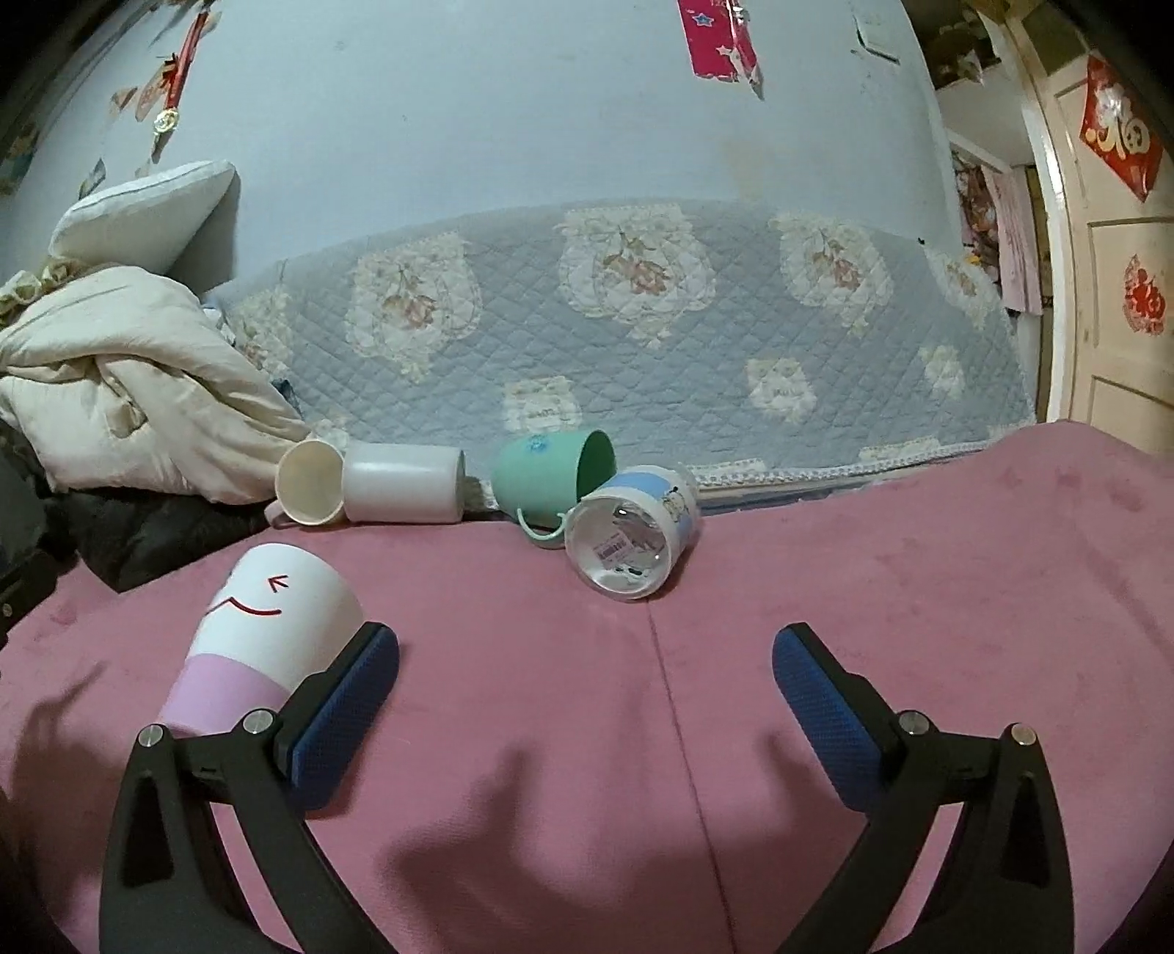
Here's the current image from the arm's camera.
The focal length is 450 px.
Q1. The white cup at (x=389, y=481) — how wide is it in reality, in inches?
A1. 3 in

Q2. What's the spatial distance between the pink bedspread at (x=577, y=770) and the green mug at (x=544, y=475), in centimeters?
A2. 24 cm

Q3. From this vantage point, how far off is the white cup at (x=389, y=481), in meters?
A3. 0.38 m

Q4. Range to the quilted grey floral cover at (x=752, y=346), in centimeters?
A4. 51 cm

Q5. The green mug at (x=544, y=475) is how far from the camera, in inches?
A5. 14 in

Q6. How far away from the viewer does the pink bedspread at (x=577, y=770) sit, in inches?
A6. 7 in

